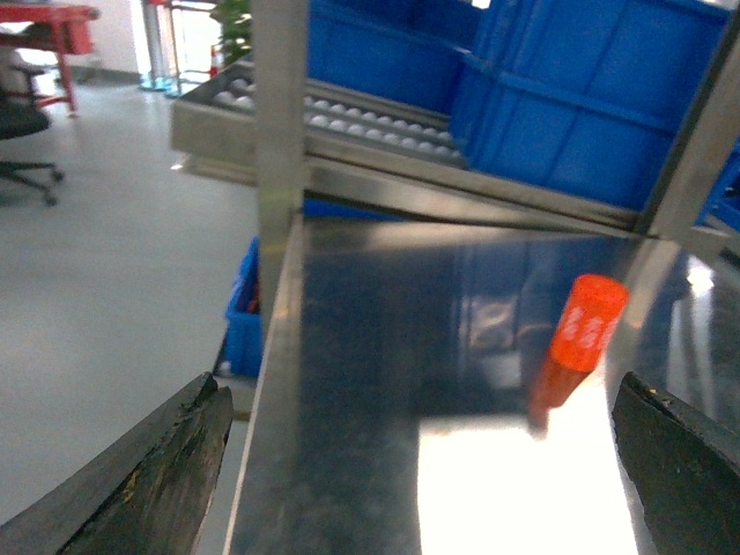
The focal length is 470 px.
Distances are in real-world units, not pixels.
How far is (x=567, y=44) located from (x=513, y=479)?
64.7cm

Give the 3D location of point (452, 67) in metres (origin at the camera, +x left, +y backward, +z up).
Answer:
(-0.184, -1.154, 0.548)

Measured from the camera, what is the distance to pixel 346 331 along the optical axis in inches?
18.58

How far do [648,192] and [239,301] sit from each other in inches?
32.42

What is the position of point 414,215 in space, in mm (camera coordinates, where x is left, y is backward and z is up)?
(-57, -753, 117)

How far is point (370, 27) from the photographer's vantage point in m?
1.052

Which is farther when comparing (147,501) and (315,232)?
(315,232)

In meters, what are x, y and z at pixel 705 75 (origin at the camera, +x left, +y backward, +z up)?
(-0.468, -0.661, 0.304)

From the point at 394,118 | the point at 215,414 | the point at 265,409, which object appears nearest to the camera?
the point at 215,414

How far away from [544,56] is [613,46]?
0.103 m

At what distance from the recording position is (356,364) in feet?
1.406

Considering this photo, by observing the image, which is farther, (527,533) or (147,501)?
(527,533)

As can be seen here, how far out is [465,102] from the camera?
949 millimetres

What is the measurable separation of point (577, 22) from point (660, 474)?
77.0cm

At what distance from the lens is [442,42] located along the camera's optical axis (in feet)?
3.485

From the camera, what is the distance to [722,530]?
7.3 cm

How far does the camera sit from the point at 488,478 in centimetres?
33.8

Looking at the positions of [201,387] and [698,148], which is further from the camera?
[698,148]

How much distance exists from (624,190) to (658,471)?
2.794 ft

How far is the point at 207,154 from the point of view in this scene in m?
0.696

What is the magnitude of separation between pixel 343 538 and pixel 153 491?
0.804 ft

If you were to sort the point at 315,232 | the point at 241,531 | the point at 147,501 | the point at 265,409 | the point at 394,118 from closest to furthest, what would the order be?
1. the point at 147,501
2. the point at 241,531
3. the point at 265,409
4. the point at 315,232
5. the point at 394,118

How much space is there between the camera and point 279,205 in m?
0.696
